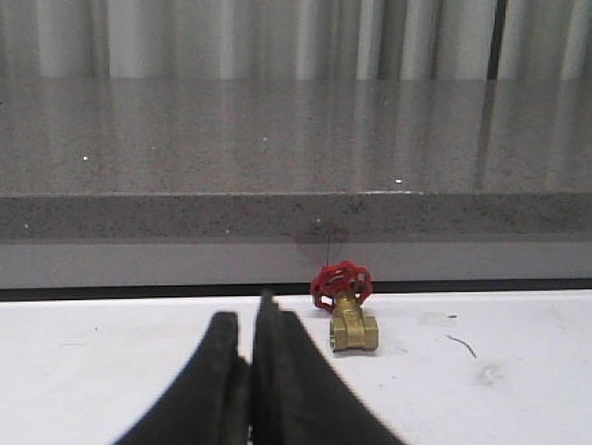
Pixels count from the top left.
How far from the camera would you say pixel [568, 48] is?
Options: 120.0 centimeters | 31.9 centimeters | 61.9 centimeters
120.0 centimeters
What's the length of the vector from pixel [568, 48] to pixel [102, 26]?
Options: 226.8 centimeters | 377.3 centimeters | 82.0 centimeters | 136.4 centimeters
82.0 centimeters
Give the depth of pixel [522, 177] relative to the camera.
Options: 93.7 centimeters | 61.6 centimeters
61.6 centimeters
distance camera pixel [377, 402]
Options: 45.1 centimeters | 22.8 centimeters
45.1 centimeters
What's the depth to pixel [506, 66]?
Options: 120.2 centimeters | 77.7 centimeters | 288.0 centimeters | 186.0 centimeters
120.2 centimeters
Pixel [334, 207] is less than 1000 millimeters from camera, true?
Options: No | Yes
Yes
